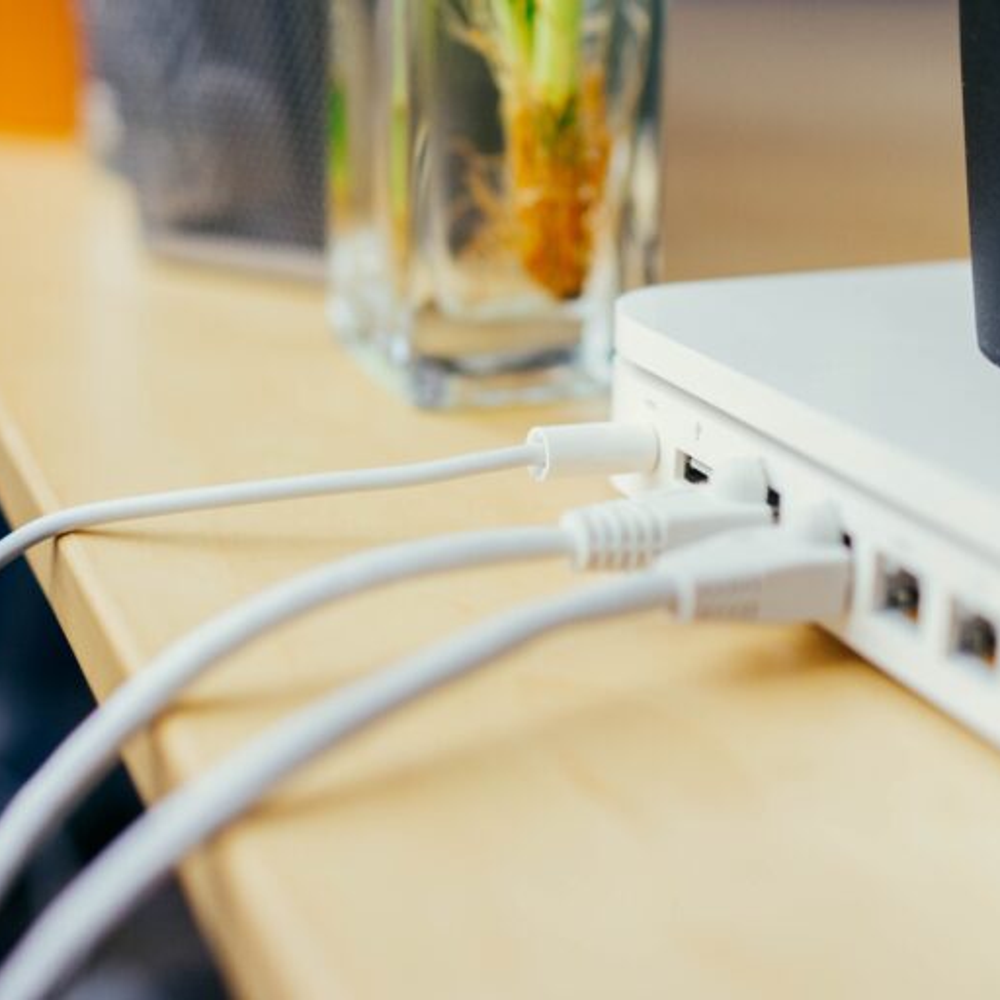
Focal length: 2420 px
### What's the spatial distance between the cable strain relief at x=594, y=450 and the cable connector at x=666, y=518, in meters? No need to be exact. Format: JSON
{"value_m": 0.04}

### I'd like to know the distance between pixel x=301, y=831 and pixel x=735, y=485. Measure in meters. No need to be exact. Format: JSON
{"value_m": 0.08}

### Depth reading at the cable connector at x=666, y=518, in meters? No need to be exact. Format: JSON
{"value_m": 0.32}

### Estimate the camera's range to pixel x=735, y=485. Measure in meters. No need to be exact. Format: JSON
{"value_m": 0.33}

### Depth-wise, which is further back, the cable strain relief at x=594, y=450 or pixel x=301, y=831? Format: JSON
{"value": "cable strain relief at x=594, y=450"}

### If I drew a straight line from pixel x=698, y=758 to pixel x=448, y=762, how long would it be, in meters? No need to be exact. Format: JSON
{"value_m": 0.03}

